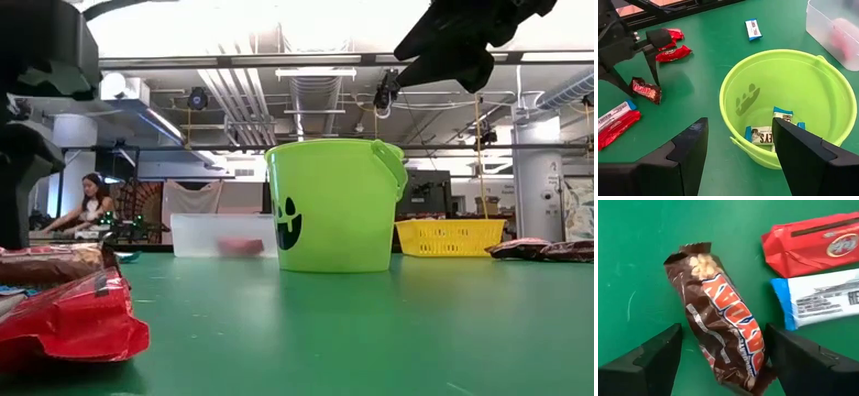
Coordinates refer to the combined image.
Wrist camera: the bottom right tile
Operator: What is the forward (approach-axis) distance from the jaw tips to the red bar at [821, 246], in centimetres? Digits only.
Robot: 1.6
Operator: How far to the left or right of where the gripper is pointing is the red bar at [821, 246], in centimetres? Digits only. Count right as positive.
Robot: 5.9
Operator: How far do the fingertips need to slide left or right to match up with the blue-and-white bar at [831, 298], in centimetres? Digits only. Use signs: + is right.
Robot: 6.6
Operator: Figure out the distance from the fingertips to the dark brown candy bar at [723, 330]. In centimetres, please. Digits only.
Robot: 2.2
